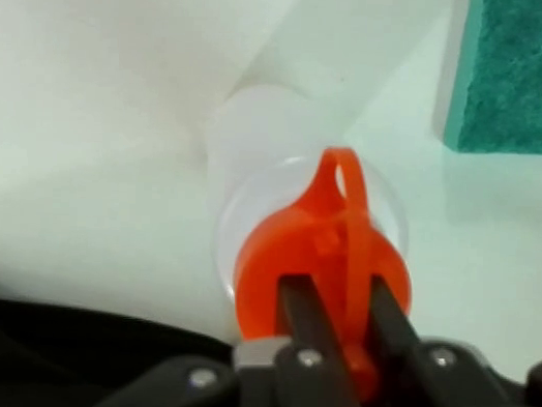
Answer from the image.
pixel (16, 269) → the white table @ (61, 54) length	105 mm
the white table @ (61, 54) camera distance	331 mm
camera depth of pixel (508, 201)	372 mm
